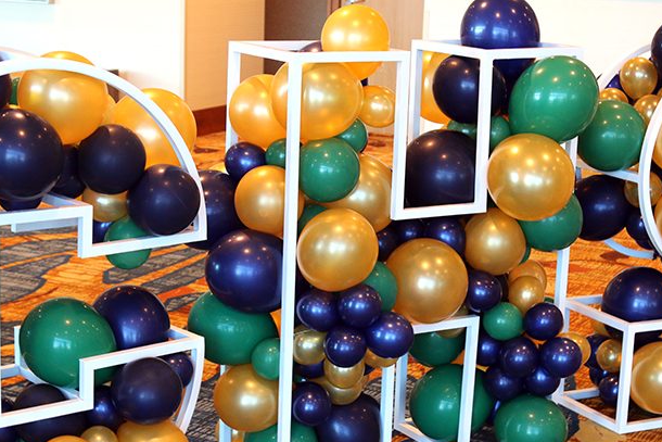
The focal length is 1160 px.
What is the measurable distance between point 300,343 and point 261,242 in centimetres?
29

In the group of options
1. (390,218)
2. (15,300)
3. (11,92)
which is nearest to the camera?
(11,92)

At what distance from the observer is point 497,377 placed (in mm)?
3487

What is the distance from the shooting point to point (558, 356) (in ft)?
11.1

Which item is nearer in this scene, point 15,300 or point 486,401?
point 486,401

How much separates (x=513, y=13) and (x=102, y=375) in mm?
1492

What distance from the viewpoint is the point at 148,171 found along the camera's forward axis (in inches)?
110

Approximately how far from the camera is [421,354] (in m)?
3.57

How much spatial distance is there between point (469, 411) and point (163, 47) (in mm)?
5941

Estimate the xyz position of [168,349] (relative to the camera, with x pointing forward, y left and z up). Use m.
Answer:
(2.86, 0.40, -0.32)

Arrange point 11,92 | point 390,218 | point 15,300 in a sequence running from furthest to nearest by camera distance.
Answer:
point 15,300, point 390,218, point 11,92

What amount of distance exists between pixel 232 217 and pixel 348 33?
1.92ft

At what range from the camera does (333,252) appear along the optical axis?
295 cm

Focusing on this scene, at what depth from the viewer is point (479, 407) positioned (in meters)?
3.52

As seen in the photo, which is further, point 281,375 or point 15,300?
point 15,300

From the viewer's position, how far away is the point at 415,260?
3210mm

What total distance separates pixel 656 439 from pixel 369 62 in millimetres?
1598

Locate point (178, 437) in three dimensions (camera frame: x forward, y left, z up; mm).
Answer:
(2893, 381, -540)

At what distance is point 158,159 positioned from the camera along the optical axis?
9.60ft

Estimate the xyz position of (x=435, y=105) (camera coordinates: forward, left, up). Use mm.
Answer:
(3496, -315, 345)

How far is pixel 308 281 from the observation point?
121 inches

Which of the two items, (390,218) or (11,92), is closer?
(11,92)

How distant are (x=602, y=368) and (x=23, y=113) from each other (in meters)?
2.27
